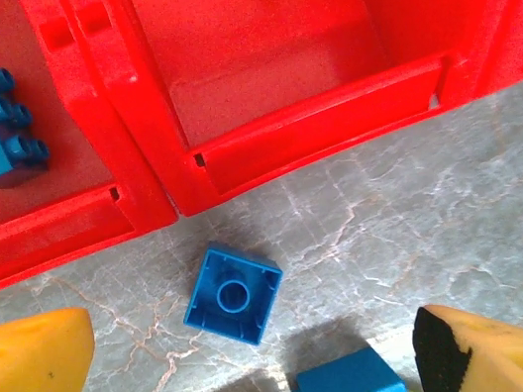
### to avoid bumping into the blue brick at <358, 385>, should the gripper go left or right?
left

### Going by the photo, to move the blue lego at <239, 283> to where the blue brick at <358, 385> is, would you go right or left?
right

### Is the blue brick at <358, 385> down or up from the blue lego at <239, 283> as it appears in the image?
down

